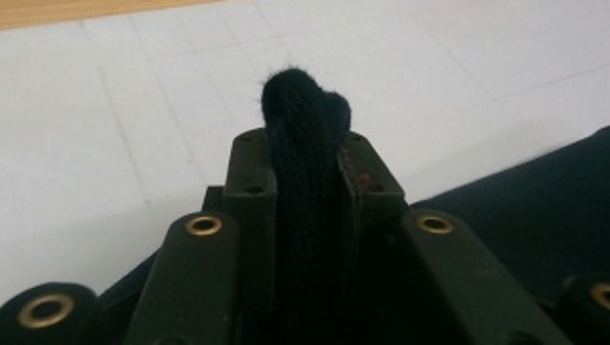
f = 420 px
From where the picture was taken, point (109, 248) is about 7.1 inches away.
The distance of point (372, 324) from point (513, 44) is about 13.1 inches.
Judging by eye, point (353, 161) is 3.9 inches from the camera.
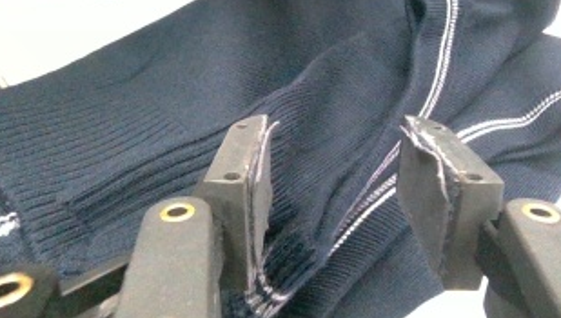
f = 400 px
From where the picture was taken, point (186, 15) is about 9.9 inches away.
The distance of point (324, 315) from point (285, 49) is about 6.0 inches.
Judging by eye, point (285, 49) is 9.1 inches from the camera.
